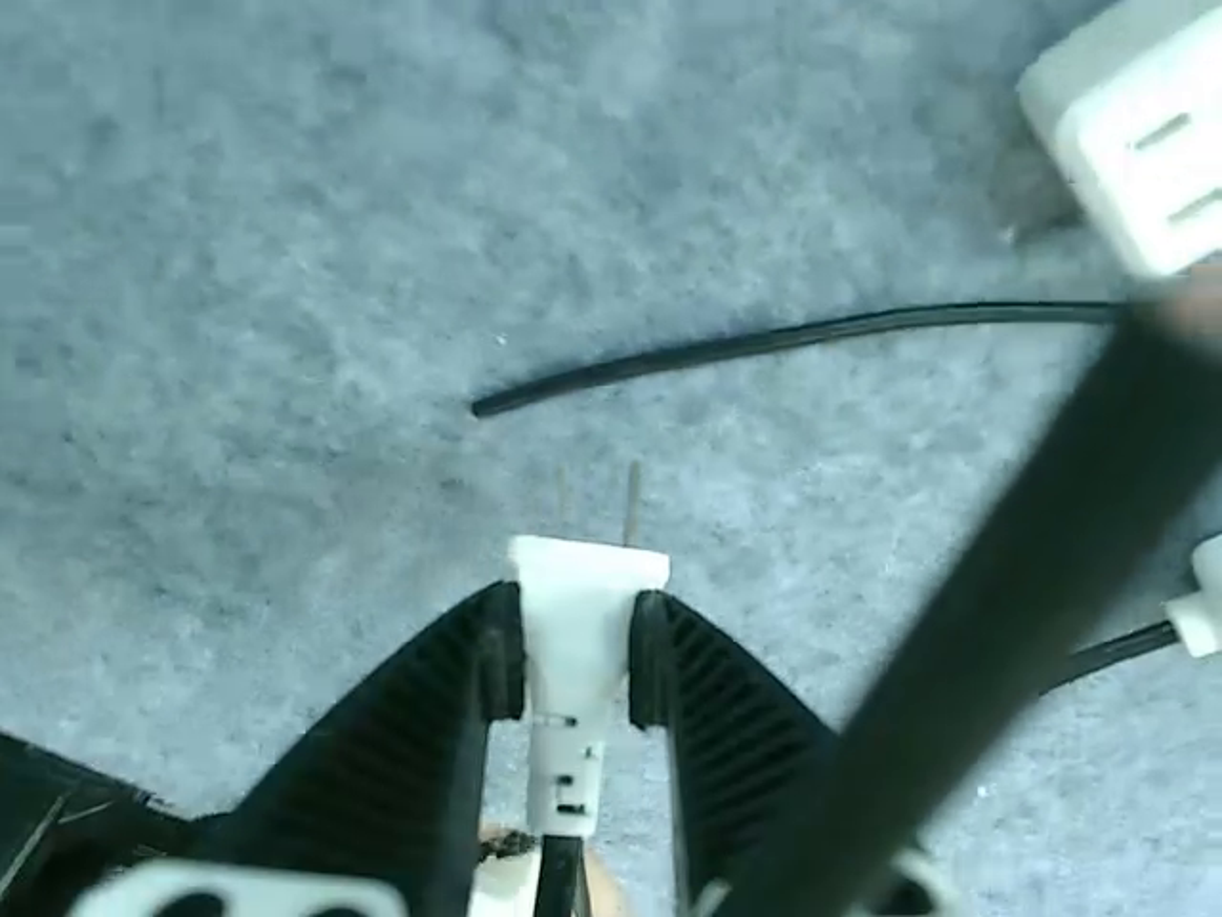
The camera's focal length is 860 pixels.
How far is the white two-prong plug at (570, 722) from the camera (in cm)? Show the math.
Actual span ≈ 4.3 cm
Edge pixels: (558, 834), (591, 544)
Span in pixels = sqrt((591 - 558)^2 + (834 - 544)^2) = 292 px
Depth = focal length * actual span / span in pixels = 860 * 4.3 / 292 = 12.7 cm
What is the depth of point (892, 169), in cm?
12.4
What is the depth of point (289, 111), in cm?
12.5
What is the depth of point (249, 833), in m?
0.08
